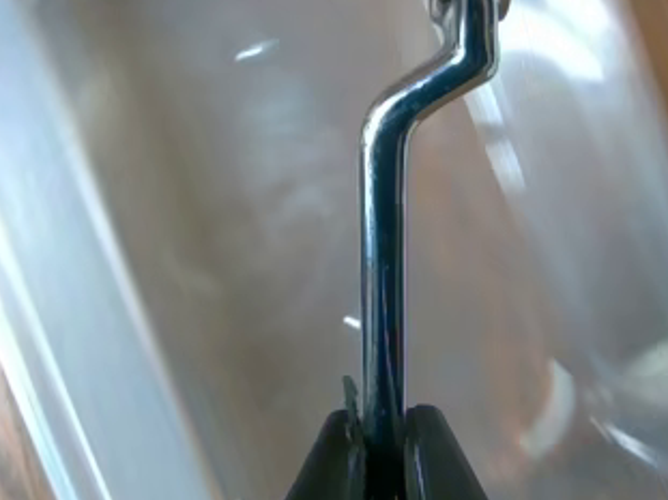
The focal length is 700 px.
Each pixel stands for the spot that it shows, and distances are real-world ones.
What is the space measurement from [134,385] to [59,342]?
0.109 ft

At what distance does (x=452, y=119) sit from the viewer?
285 mm

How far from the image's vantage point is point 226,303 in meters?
0.282

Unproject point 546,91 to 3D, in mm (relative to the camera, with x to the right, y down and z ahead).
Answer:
(91, -68, 288)

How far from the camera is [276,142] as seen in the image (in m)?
0.281

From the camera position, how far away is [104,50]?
0.905 feet

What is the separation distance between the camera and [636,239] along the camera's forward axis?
0.293 meters

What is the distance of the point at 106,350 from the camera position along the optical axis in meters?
0.280

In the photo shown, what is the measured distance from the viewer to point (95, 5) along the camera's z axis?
275 mm

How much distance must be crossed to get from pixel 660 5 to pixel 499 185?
0.109m

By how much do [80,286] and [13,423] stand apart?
0.190 ft

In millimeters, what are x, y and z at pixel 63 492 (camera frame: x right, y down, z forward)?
(-104, 93, 281)

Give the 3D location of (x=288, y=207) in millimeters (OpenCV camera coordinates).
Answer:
(-18, -18, 282)

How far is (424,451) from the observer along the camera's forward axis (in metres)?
0.082

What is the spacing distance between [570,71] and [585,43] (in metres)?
0.014

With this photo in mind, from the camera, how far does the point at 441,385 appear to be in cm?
28.8

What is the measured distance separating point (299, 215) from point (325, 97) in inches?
1.94

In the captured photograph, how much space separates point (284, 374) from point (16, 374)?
4.04 inches
